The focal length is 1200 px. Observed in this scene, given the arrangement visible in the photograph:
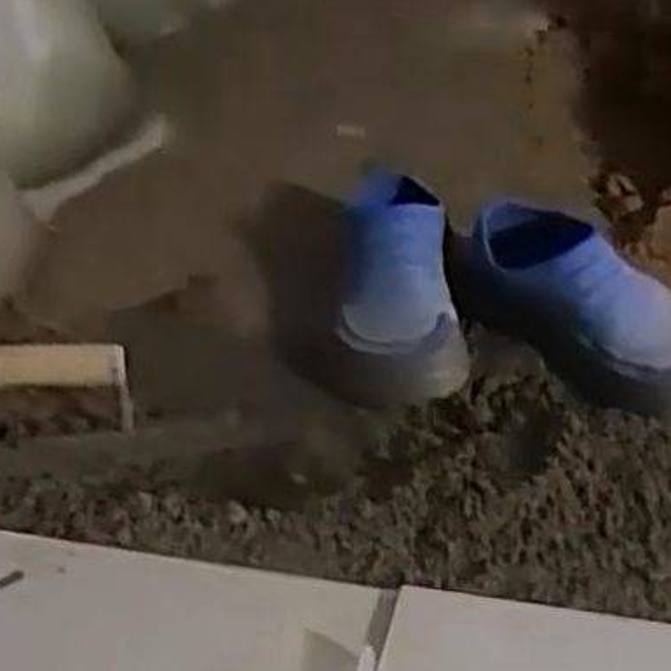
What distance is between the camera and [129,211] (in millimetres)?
1268

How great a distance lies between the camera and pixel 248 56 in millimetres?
1484

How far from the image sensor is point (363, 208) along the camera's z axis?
1.066 metres

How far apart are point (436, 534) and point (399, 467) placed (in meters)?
0.089

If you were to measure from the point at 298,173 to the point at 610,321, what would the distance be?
1.548 ft

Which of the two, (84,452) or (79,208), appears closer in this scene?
(84,452)

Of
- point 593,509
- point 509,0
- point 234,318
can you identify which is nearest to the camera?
point 593,509

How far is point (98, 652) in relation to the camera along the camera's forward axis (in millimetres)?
752

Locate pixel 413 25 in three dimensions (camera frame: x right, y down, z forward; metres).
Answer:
(0.096, -0.370, 1.477)

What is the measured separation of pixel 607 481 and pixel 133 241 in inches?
23.35

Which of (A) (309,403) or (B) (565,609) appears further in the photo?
(A) (309,403)

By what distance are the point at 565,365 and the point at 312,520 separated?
0.271m

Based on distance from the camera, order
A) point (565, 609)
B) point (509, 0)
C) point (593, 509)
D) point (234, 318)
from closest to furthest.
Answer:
1. point (565, 609)
2. point (593, 509)
3. point (234, 318)
4. point (509, 0)

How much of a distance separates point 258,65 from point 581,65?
37.4cm

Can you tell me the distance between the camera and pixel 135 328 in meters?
1.100

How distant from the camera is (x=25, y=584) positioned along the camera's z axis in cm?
78.8

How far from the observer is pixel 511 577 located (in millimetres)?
751

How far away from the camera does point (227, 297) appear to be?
3.675 ft

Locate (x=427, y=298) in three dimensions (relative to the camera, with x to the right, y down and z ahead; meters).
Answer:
(0.074, -0.028, 0.957)

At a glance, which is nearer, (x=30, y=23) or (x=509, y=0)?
(x=30, y=23)

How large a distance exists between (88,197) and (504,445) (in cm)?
60.4

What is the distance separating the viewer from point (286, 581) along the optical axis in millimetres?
769

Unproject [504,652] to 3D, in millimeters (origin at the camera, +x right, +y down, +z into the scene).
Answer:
(104, 195, 720)
